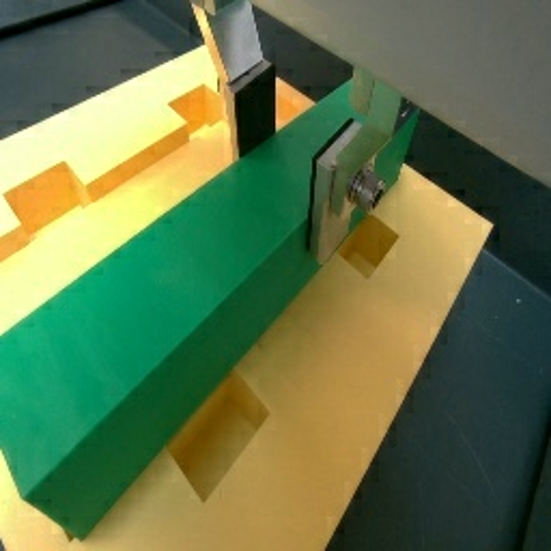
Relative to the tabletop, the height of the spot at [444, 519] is 0.0 cm.
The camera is 17.5 cm above the tabletop.
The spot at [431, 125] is 4.3 cm above the tabletop.
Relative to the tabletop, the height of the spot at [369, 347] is 5.3 cm.
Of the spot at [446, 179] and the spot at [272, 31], the spot at [272, 31] is higher.
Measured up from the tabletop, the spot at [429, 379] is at 0.0 cm.
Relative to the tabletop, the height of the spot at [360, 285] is 5.3 cm.
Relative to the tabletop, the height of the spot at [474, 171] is 3.4 cm.
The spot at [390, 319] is 5.4 cm above the tabletop.
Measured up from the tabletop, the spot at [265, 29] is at 4.0 cm.
